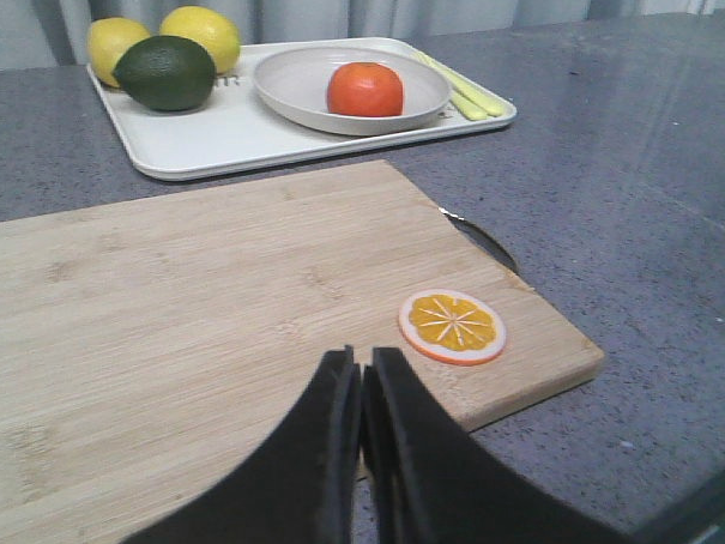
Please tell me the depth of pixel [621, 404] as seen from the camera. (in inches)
12.3 in
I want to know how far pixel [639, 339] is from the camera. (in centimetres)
35.4 cm
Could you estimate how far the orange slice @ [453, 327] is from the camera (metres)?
0.316 m
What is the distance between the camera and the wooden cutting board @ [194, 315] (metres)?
0.313 m
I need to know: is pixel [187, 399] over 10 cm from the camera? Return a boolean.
true
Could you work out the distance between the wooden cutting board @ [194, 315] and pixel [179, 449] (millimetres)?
82 mm
